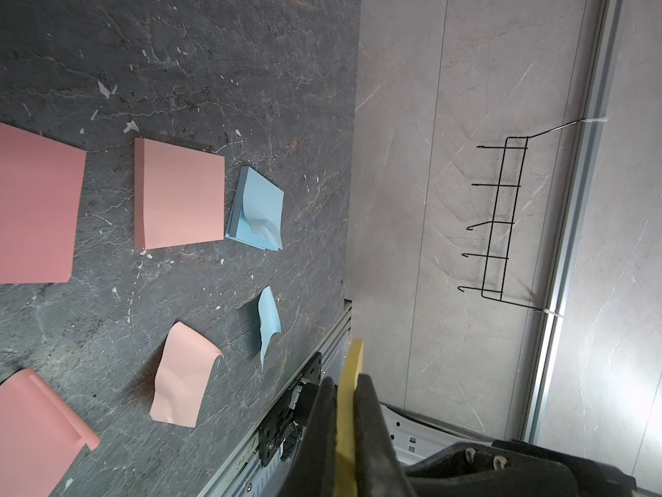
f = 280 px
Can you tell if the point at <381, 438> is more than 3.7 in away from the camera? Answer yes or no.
no
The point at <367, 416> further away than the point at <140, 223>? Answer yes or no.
no
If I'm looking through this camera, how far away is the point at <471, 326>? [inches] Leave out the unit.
26.3
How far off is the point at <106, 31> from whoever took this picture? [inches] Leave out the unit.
7.1
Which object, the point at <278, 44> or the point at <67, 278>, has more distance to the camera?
point at <278, 44>
